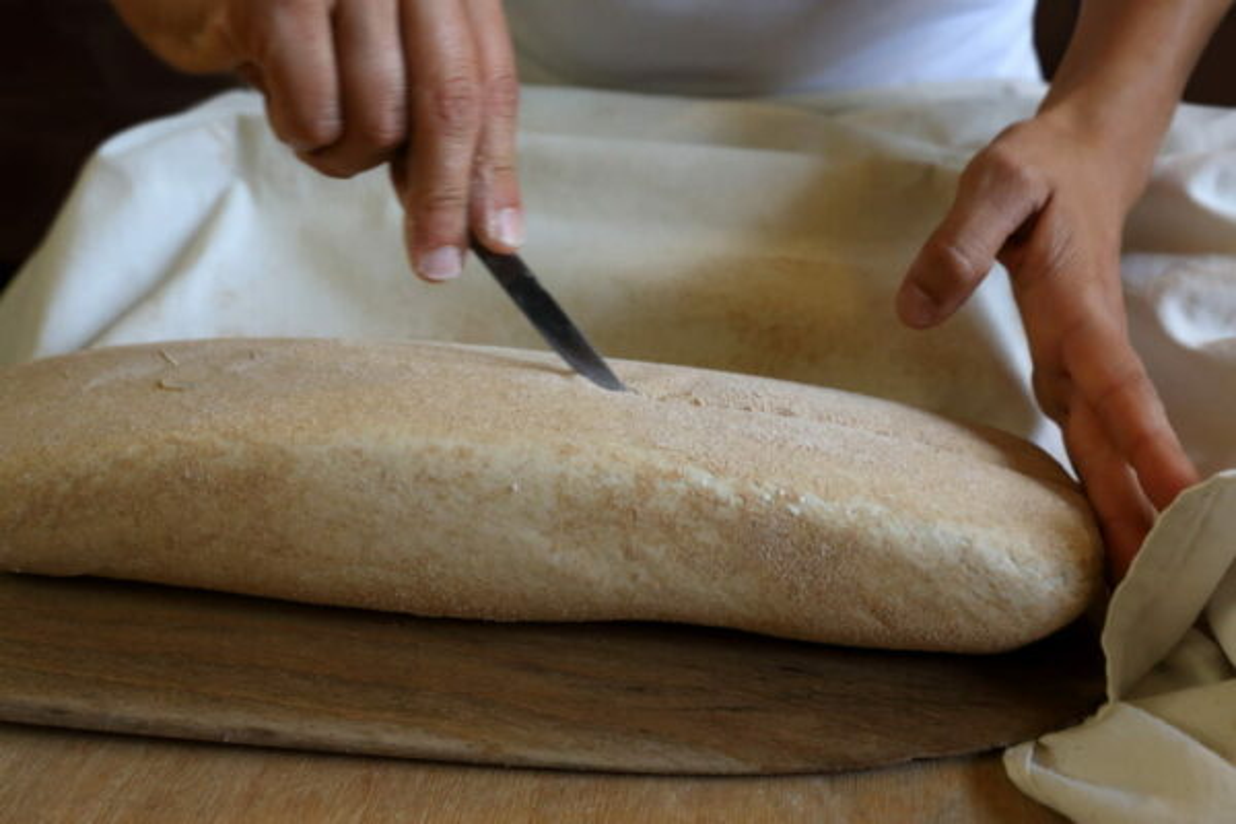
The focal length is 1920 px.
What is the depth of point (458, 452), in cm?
63.0
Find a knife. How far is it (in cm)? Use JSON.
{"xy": [546, 316], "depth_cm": 69.4}
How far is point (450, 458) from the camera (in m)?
0.629
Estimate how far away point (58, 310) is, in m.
0.823
